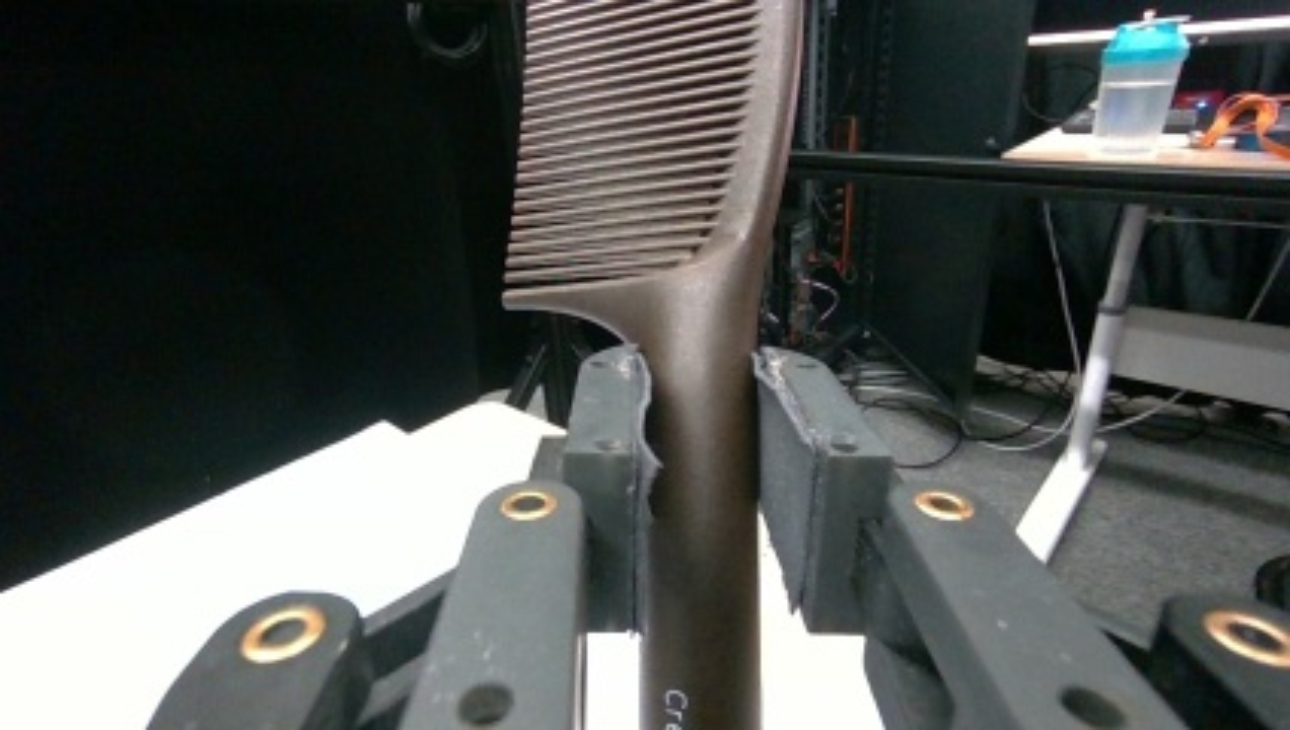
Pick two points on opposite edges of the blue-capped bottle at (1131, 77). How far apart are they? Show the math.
Real size ≈ 8.5 cm
Endpoints: (1103, 68), (1172, 90)
Size in the image = √((1172 - 1103)² + (90 - 68)²) = 72 px
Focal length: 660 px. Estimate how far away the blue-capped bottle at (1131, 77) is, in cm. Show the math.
Distance from the camera = focal length · real size / size in the image = 660 · 8.5 / 72 = 77.9 cm
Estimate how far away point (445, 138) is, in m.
1.318
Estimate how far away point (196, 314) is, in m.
1.004
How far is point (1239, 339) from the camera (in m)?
1.146
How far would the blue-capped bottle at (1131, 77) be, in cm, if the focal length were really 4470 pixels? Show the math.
Distance from the camera = focal length · real size / size in the image = 4470 · 8.5 / 72 = 527.7 cm
